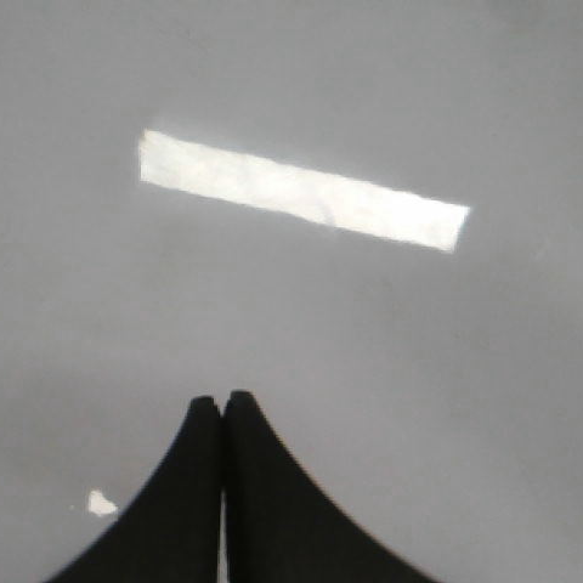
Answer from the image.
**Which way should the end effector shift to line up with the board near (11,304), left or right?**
left

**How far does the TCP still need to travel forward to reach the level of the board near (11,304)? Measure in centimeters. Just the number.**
9.0

